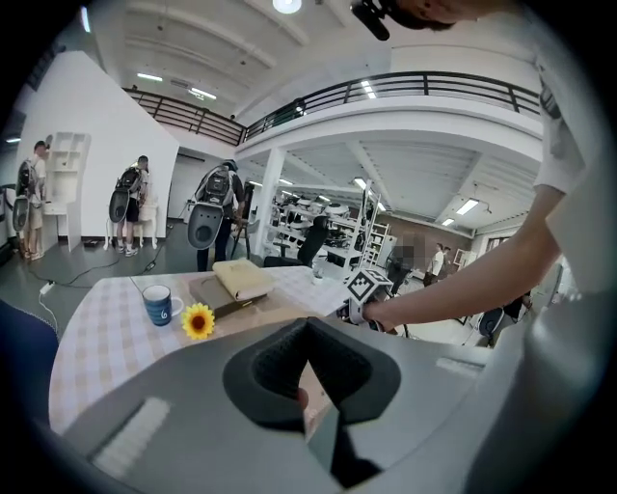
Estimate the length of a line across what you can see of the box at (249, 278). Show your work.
Physical span ≈ 18.2 cm
Edge pixels: (221, 283), (270, 275)
Span in the image = √((270 − 221)² + (283 − 275)²) = 50 px
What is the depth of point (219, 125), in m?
3.287
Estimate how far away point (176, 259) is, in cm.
201.4
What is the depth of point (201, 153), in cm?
364.9
